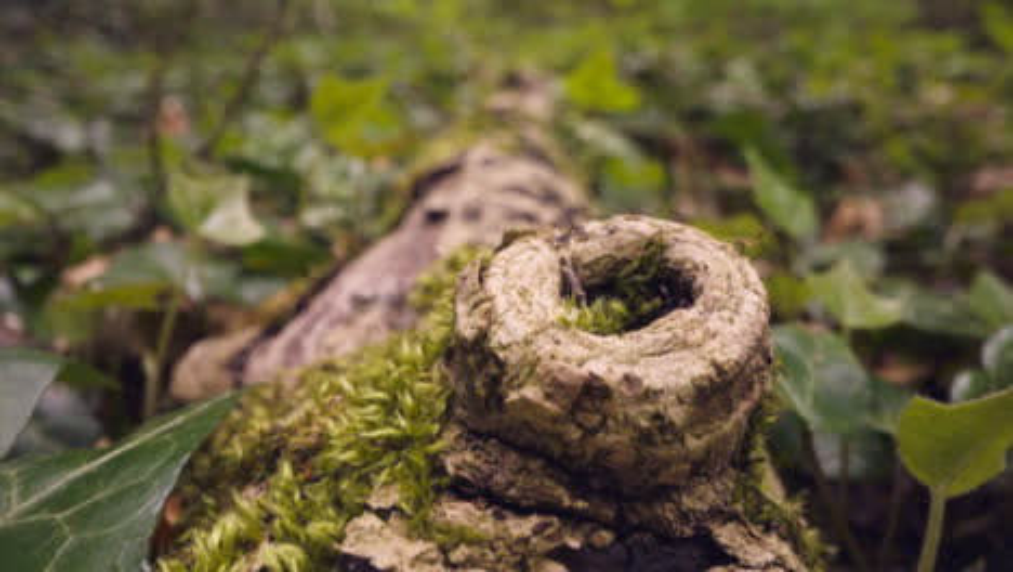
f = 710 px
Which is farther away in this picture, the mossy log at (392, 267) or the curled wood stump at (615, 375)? That would be the mossy log.
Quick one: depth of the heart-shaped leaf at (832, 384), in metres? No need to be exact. 0.20 metres from the camera.
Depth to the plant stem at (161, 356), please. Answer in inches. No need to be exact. I'd say 10 inches.
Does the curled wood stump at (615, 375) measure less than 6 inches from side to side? yes
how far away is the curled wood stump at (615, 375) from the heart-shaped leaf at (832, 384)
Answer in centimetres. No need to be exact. It comes to 10 centimetres.
